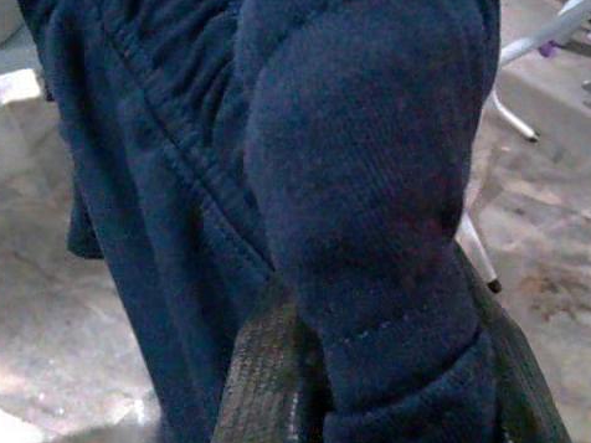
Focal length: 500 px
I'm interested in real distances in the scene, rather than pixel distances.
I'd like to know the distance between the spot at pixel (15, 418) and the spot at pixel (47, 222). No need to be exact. 31 cm.
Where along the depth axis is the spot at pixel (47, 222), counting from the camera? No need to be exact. 89 cm.
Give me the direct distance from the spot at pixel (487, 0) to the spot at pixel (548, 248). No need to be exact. 111 cm.
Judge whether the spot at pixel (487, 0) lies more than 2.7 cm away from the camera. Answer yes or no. Yes.
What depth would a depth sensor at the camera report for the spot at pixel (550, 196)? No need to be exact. 112 cm.
